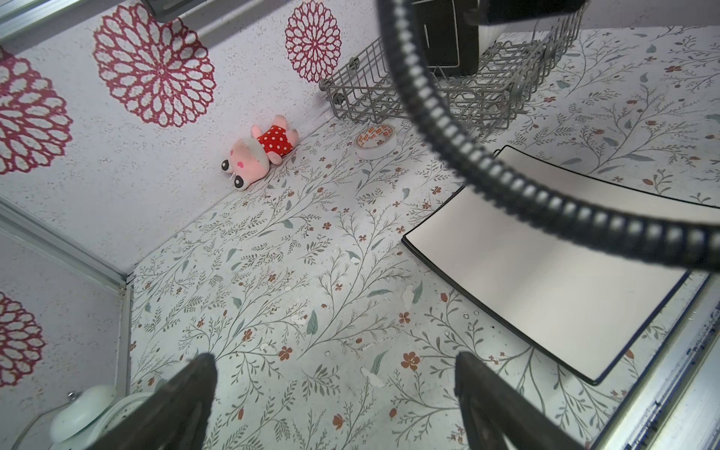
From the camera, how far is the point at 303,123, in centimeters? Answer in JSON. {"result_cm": 75.8}
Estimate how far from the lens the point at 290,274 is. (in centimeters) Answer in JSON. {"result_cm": 42.6}
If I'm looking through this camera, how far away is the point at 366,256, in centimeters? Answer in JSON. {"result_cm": 39.2}
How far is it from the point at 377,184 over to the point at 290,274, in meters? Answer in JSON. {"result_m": 0.226}
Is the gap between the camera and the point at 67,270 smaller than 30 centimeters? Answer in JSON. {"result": false}
